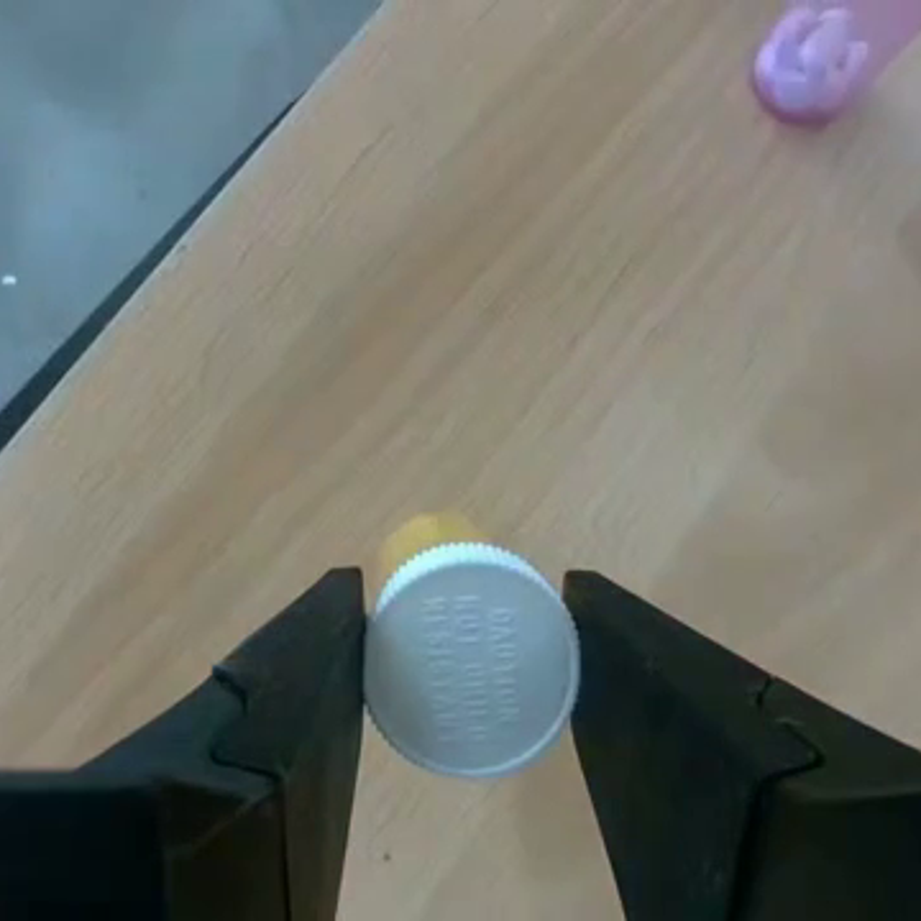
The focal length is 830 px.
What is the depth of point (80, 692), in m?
0.152
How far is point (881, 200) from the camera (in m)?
0.160
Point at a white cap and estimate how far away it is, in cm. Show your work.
Position in the image: (469, 658)
Edges: (452, 772), (493, 543)
Span in pixels = √((493 - 452)² + (772 - 543)²) = 233 px
True span ≈ 2.6 cm
Distance = focal length · true span / span in pixels = 830 · 2.6 / 233 = 9.3 cm
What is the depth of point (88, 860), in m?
0.035
